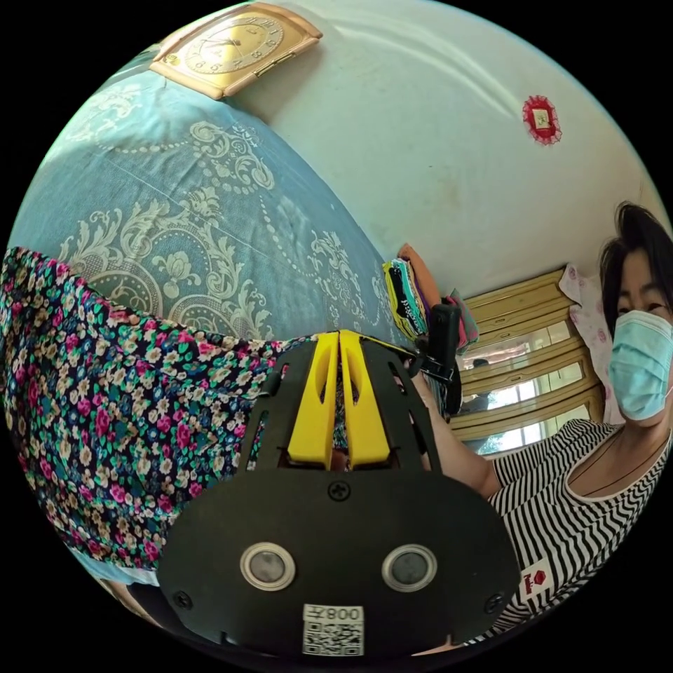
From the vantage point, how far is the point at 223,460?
155 millimetres

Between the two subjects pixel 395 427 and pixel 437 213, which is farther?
pixel 437 213

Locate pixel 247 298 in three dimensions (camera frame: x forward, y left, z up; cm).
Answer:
(24.8, 12.7, 6.4)

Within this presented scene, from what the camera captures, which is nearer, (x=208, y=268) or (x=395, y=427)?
(x=395, y=427)

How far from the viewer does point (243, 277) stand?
0.814ft

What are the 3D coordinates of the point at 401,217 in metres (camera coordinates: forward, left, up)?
(0.788, -0.287, 0.596)

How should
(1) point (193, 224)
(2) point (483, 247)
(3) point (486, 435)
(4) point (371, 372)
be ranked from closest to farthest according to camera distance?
(4) point (371, 372), (1) point (193, 224), (2) point (483, 247), (3) point (486, 435)

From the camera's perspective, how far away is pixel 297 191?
42.1cm

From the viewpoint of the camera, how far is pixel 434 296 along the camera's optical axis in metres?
0.86

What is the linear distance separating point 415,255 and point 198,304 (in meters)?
1.02

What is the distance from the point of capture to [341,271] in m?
0.53

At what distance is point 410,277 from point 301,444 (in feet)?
3.26

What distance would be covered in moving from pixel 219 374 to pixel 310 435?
156 millimetres

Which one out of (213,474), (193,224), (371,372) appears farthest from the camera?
(193,224)

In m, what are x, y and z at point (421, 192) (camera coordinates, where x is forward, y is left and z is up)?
(0.655, -0.350, 0.654)

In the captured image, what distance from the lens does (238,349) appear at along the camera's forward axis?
0.662 ft

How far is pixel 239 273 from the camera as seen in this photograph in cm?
24.3

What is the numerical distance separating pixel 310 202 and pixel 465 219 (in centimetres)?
82.2

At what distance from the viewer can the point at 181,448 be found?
0.12m

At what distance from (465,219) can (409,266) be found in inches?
16.23

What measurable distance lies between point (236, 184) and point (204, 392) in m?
0.35

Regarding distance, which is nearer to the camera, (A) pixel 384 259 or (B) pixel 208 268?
(B) pixel 208 268

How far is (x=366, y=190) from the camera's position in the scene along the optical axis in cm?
65.2
